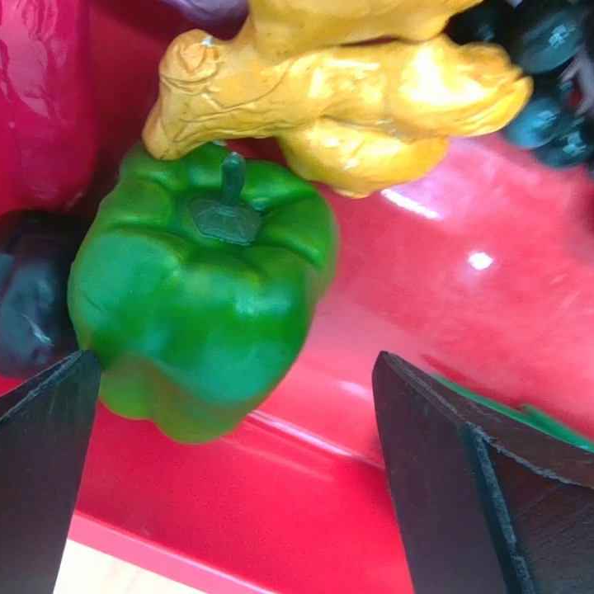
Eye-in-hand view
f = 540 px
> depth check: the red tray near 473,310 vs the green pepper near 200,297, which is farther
The red tray.
